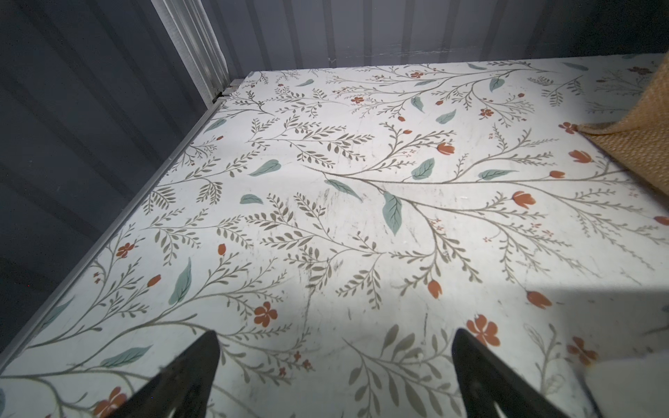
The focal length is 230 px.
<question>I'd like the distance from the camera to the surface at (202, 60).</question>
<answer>About 37.8 cm.</answer>
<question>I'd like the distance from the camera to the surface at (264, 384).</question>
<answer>About 12.8 cm.</answer>
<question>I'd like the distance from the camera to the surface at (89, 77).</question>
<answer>About 25.4 cm.</answer>
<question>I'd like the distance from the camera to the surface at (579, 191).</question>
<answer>About 17.6 cm.</answer>
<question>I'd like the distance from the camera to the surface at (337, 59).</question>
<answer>About 37.6 cm.</answer>
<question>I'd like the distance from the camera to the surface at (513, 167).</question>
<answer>About 19.8 cm.</answer>
